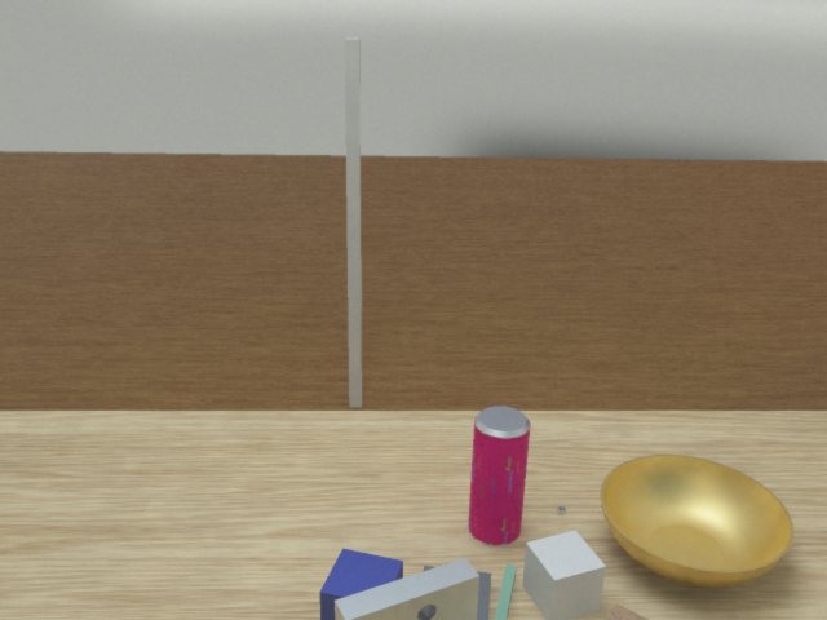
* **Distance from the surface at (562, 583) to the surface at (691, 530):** 203 millimetres
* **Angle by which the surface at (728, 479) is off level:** 69°
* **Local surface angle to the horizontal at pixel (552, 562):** 1°
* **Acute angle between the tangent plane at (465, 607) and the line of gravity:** 0°
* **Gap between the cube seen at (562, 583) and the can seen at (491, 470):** 52 millimetres
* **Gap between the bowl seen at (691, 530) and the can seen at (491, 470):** 73 millimetres
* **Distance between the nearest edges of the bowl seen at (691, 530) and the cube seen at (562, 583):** 35 millimetres
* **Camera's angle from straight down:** 65°
